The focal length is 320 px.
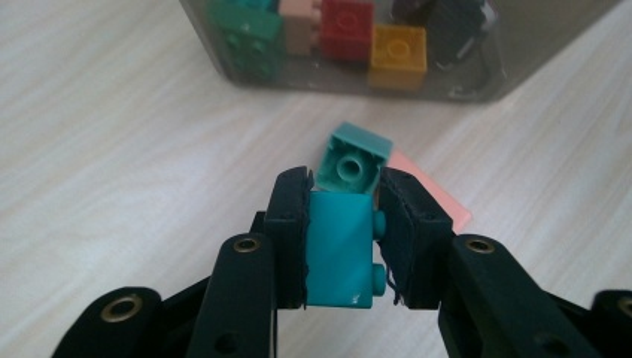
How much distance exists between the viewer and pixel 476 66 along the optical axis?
17.2cm

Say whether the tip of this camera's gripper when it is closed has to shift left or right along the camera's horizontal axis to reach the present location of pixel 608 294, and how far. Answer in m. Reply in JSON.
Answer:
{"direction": "right", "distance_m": 0.045}

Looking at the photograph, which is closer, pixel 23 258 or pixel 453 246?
pixel 453 246

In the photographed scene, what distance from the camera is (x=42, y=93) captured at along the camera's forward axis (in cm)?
20.8

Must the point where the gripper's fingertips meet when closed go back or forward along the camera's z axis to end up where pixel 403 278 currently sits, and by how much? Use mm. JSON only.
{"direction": "back", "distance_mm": 32}

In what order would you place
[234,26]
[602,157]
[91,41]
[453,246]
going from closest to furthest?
[453,246] → [234,26] → [602,157] → [91,41]

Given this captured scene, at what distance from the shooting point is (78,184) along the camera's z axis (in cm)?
18.6

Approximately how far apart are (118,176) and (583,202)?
27.2 cm

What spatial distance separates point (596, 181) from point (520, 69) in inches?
3.37

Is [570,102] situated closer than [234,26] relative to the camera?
No

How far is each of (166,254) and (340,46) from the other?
14.2 centimetres

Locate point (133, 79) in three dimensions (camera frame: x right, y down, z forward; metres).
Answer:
(-0.121, -0.066, 0.213)

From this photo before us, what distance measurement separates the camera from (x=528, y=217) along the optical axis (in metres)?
0.18

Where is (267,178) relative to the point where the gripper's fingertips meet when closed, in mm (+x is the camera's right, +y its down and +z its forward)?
(-38, -8, 75)

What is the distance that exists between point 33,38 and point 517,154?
0.33 meters

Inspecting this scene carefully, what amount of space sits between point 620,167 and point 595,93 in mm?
54

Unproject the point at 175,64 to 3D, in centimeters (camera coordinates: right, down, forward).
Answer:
(-9.5, -7.8, 21.8)

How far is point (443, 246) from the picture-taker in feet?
0.25

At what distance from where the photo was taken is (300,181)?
99 mm

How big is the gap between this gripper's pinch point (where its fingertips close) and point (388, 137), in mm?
99

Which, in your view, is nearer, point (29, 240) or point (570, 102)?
point (29, 240)

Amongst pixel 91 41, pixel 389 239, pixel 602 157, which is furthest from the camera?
pixel 91 41

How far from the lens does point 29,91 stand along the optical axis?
0.683ft

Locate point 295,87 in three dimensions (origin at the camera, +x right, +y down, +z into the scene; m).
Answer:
(-0.013, -0.058, 0.204)

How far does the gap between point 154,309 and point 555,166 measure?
8.82 inches

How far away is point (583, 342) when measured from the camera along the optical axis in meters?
0.05

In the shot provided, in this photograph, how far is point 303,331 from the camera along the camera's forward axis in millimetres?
159
